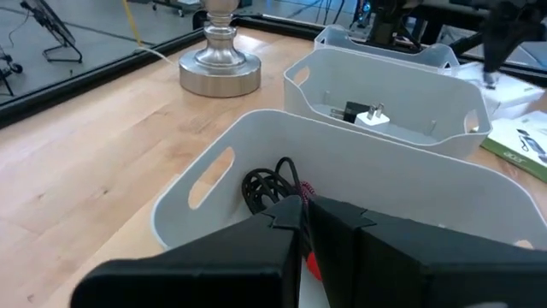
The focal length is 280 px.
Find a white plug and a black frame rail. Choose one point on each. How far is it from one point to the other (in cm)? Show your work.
White plug: pixel (371, 120), depth ≈ 29.3 cm
Black frame rail: pixel (29, 103), depth ≈ 31.3 cm
Offset across the image ≈ 38.3 cm
Depth offset = 31.3 - 29.3 = 2.0 cm
Total distance = √(offset across the image² + depth offset²) = √(38.3² + 2.0²) = 38.4 cm
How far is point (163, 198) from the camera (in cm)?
13.9
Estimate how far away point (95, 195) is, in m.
0.233
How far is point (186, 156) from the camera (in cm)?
28.5
